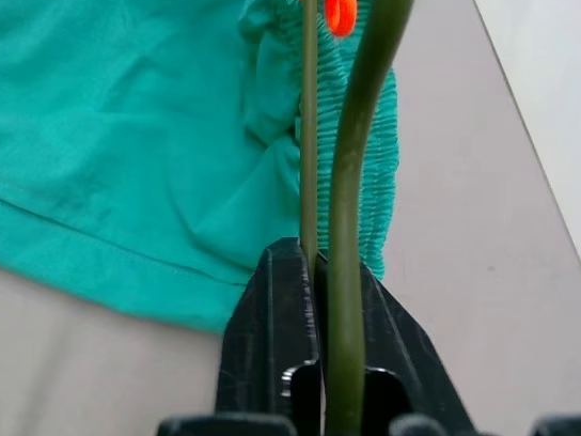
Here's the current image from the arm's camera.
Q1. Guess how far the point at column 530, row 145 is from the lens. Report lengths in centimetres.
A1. About 30.2 cm

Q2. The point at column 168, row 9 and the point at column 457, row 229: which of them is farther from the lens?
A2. The point at column 457, row 229

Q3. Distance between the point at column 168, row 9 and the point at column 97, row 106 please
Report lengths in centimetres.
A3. About 6.6 cm

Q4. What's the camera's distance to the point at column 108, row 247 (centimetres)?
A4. About 17.5 cm

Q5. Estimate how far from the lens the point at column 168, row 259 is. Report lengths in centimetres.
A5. About 17.7 cm

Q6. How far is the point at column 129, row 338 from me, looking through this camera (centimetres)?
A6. About 17.7 cm

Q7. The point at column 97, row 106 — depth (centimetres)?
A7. About 19.2 cm

